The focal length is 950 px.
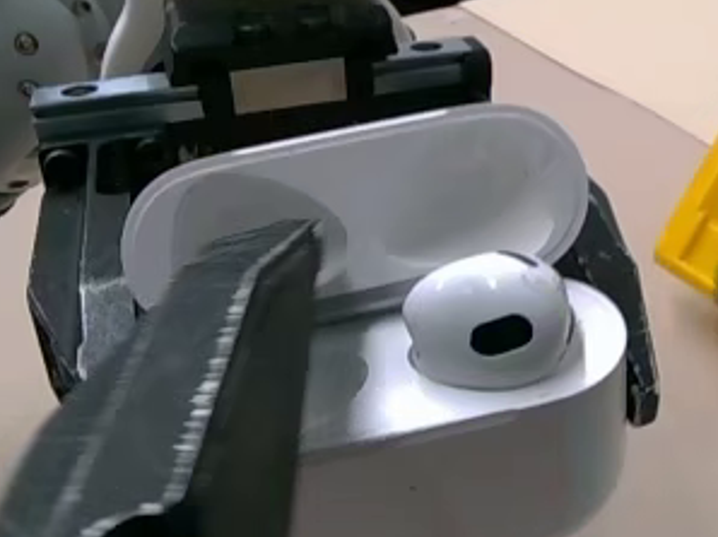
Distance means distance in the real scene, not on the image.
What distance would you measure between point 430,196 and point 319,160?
15 millimetres

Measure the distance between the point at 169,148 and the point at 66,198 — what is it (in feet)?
0.059

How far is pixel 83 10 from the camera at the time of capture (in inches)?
9.18

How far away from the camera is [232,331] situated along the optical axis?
76 mm

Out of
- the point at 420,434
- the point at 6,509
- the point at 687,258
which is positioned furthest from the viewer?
the point at 687,258

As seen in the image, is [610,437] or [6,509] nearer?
[6,509]

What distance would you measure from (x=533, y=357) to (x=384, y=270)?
2.7cm

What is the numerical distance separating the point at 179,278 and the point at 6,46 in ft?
0.587

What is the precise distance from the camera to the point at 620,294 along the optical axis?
0.121 m

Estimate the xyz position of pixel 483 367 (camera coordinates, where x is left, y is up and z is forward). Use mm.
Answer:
(-14, -11, 106)

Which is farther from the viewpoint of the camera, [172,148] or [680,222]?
[680,222]

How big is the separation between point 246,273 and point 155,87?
0.077 meters

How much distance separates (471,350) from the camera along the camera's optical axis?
0.345 ft

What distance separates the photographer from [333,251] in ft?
0.401

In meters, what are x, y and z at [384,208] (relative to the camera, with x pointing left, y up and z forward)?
(-0.003, 0.008, 0.122)

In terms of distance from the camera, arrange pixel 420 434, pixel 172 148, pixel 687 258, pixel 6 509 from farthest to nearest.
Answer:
pixel 687 258 → pixel 172 148 → pixel 420 434 → pixel 6 509

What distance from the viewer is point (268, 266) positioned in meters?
0.092

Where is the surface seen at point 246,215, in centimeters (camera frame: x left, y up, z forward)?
(1.3, 0.7, 11.9)

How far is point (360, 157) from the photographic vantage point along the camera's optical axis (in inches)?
4.68

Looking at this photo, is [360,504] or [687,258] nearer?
[360,504]

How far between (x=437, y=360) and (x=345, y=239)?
2.3 centimetres

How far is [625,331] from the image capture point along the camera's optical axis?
0.119 metres

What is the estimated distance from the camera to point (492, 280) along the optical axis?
0.104m
